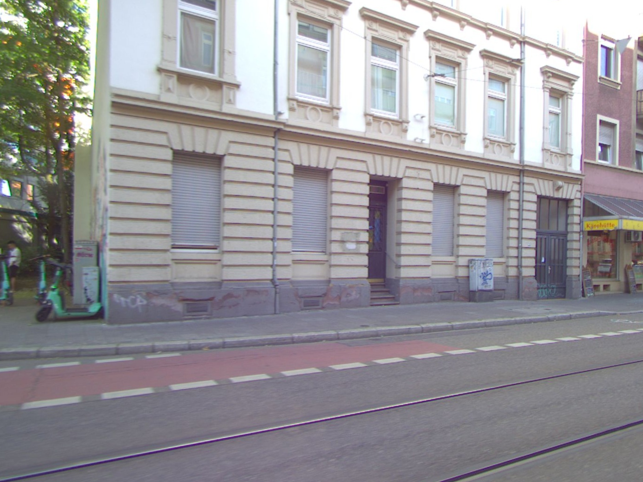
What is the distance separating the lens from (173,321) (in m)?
9.55

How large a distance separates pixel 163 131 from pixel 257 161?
214cm

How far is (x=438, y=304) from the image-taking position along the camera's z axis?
40.8 ft

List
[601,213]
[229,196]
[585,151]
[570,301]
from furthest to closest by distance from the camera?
[585,151] → [601,213] → [570,301] → [229,196]

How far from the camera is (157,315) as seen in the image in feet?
32.0

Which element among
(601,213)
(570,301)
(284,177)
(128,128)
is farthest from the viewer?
(601,213)

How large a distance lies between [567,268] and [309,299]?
422 inches

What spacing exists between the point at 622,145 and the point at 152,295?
18.8m

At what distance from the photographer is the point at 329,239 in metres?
12.0

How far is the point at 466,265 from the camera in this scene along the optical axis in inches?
559

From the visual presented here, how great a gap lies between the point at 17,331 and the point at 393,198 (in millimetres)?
9345

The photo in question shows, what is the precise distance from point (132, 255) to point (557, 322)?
9.44 metres

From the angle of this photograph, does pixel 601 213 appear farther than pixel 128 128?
Yes

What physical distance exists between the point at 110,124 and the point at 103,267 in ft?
9.13

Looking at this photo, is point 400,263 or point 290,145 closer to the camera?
point 290,145

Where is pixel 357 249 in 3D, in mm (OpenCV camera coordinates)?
(977, 228, 12338)

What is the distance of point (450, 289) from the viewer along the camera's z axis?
45.4 feet

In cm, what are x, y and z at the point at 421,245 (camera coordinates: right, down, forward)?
(296, 13, 1340)

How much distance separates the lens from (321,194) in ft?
39.8

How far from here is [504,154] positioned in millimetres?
15008

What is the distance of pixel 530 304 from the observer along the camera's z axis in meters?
12.8

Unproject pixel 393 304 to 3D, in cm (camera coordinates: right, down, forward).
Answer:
(194, 164, 1221)
